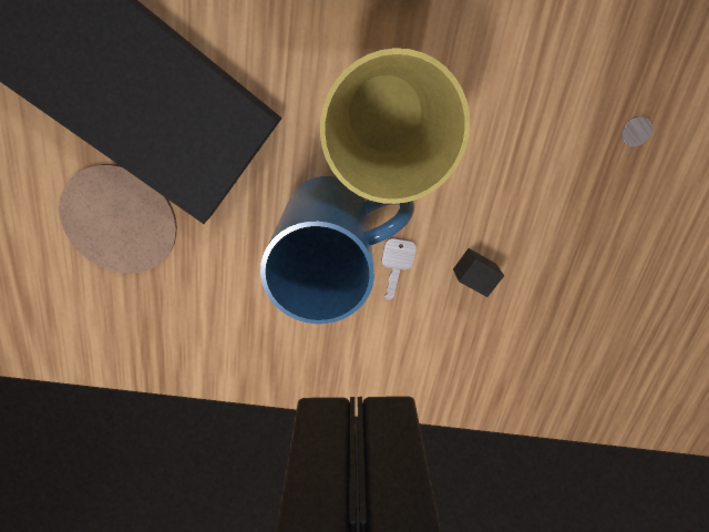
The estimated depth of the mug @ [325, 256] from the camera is 39 centimeters.
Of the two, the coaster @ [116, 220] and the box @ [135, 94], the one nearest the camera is the box.
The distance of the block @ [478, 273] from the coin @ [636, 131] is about 16 centimeters.
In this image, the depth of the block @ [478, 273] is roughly 38 centimeters.
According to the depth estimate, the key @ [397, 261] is 40 centimeters from the camera.
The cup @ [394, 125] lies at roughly 35 centimeters from the camera.
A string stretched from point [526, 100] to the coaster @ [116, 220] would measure 35 centimeters.
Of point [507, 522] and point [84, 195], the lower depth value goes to point [84, 195].
